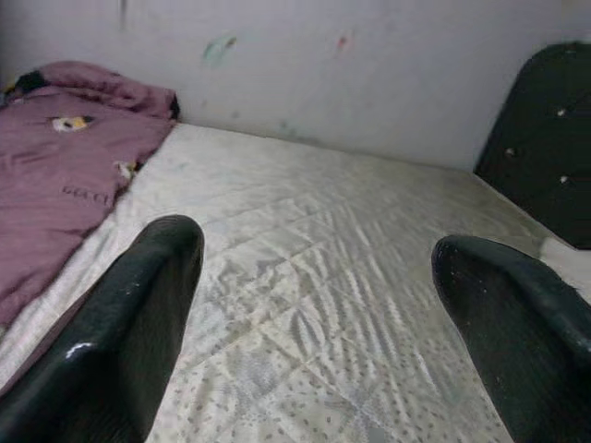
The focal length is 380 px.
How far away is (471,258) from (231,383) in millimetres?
476

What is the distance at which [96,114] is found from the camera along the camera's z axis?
3.714ft

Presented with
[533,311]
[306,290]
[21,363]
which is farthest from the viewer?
[306,290]

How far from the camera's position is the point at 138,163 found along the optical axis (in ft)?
3.192

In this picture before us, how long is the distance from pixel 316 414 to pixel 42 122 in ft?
3.409

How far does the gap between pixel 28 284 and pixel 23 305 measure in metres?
0.033

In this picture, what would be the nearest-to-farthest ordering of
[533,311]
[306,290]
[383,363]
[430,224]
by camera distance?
[533,311], [383,363], [306,290], [430,224]

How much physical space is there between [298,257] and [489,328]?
0.701 metres

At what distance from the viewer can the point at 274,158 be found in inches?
48.51

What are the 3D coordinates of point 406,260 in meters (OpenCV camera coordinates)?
(0.245, 0.090, 0.853)

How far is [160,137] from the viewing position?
1135 millimetres

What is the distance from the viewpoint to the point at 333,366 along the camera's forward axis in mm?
551

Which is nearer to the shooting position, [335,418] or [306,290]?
[335,418]

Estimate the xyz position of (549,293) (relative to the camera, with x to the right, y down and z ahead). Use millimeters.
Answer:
(44, 13, 66)

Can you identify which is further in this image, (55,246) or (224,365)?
(55,246)

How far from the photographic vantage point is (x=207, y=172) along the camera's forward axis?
1031 mm

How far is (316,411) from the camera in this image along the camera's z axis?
48.4 centimetres

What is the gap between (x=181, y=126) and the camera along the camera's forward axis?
129.9 cm

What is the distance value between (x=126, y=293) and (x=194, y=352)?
0.503 metres

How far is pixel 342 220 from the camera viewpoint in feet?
3.134

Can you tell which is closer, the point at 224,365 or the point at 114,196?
the point at 224,365

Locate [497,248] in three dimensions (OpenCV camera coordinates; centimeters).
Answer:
(4.4, 0.6, 8.4)

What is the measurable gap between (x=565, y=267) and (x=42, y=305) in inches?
39.01
